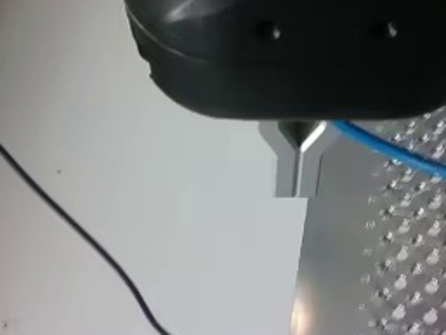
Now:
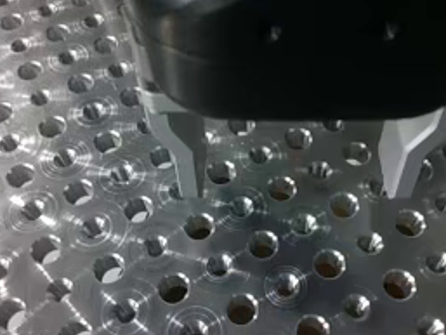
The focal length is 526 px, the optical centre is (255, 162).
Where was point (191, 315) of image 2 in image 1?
out of view
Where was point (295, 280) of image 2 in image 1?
out of view
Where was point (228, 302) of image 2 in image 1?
out of view
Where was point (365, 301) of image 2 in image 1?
out of view
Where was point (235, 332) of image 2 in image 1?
out of view
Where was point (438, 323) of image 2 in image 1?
out of view
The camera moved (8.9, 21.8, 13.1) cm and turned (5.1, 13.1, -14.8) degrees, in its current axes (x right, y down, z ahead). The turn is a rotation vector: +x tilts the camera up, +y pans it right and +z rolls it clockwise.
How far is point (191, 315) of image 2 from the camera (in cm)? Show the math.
Same point in image 1: out of view, so can't triangulate
Depth ≈ 14.6 cm
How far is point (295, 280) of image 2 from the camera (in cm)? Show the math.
Same point in image 1: out of view, so can't triangulate
Depth ≈ 15.1 cm
